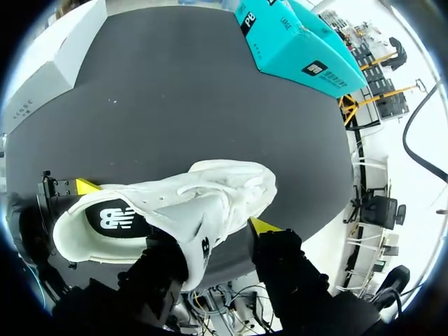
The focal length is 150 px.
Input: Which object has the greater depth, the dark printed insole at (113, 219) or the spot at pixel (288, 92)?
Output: the spot at pixel (288, 92)
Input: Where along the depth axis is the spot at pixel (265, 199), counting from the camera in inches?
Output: ~7.7 inches
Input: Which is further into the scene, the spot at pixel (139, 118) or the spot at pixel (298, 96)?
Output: the spot at pixel (298, 96)
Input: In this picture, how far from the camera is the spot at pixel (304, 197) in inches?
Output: ~11.6 inches
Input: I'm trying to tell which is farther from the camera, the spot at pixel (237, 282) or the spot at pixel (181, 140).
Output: the spot at pixel (237, 282)
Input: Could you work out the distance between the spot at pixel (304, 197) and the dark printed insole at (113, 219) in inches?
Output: ~13.9 inches
